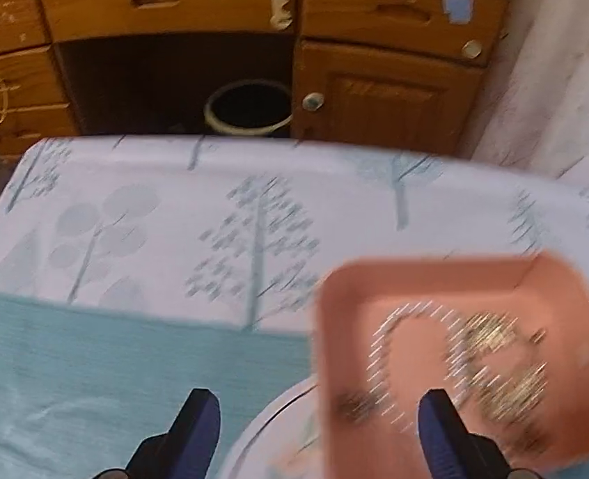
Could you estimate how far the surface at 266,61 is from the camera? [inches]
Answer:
The distance between the lens and the surface at 266,61 is 37.8 inches.
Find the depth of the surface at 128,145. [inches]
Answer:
The surface at 128,145 lies at roughly 13.3 inches from the camera.
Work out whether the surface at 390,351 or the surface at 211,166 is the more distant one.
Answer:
Of the surface at 390,351 and the surface at 211,166, the camera is farther from the surface at 211,166.
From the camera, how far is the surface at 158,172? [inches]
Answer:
The distance between the lens and the surface at 158,172 is 12.6 inches.
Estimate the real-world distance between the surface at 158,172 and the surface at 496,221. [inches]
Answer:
Going straight from the surface at 158,172 to the surface at 496,221 covers 10.4 inches.
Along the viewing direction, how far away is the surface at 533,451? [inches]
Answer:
The surface at 533,451 sits 7.7 inches from the camera.
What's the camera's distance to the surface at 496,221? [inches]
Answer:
Relative to the camera, the surface at 496,221 sits at a depth of 12.0 inches.
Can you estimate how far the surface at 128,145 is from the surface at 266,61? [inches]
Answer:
The surface at 266,61 and the surface at 128,145 sit about 28.2 inches from each other.
